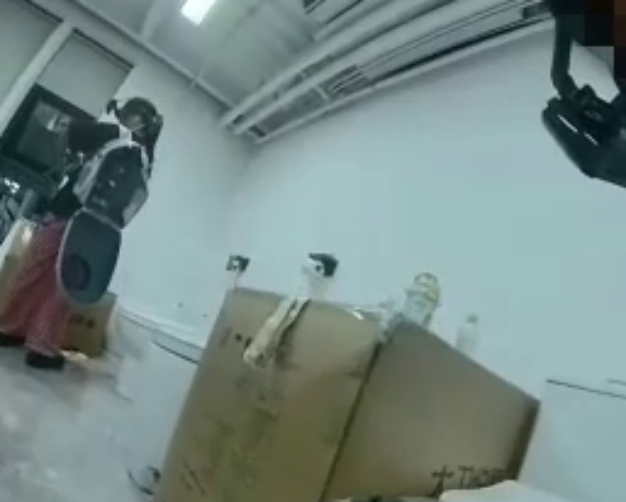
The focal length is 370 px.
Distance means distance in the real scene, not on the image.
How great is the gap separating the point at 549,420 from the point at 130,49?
4.577 metres

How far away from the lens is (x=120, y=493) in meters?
0.851

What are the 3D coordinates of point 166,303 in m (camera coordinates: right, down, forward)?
(-1.422, 0.474, 3.482)

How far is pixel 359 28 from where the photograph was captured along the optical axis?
7.423 feet

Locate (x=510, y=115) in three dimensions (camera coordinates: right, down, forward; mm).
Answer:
(924, -688, 1613)

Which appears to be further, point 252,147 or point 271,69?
point 252,147

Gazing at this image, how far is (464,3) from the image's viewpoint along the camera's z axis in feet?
5.841

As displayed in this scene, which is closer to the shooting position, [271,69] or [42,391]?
[42,391]

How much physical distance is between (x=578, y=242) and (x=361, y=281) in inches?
40.67

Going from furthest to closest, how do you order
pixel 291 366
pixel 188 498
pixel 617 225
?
pixel 617 225 > pixel 188 498 > pixel 291 366

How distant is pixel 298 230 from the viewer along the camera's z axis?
8.517ft

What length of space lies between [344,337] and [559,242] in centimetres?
105.4

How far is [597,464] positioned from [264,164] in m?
3.657

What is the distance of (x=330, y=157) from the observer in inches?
109.21

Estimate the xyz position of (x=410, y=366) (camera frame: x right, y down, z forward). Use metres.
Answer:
(0.135, 0.160, 0.479)

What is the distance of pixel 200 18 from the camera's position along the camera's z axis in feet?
9.119

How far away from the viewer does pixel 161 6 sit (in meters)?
2.948

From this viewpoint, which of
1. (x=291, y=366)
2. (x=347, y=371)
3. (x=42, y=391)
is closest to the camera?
(x=347, y=371)

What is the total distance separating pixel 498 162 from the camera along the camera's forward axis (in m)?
1.533

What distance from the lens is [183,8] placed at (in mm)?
2722

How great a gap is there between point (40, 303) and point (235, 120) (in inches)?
115.56

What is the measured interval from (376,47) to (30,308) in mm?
2538

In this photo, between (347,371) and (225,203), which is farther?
(225,203)
